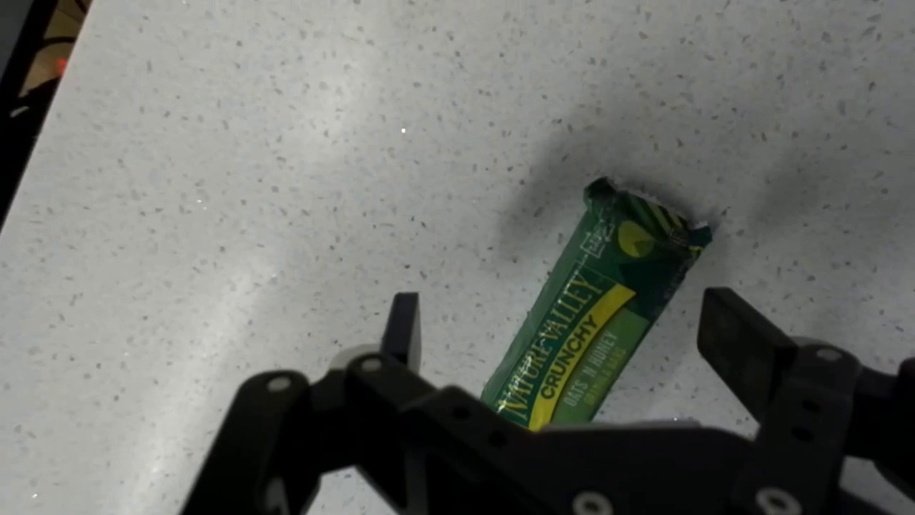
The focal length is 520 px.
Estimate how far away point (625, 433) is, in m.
0.10
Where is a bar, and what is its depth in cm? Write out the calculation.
Location: (586, 314)
Edge pixels: (542, 288), (642, 339)
Apparent size = sqrt((642 - 542)**2 + (339 - 288)**2) = 112 px
Real size ~ 4.0 cm
Distance from the camera = focal length * real size / apparent size = 520 * 4.0 / 112 = 18.6 cm
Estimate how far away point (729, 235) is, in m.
0.20
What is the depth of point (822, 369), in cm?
11.2
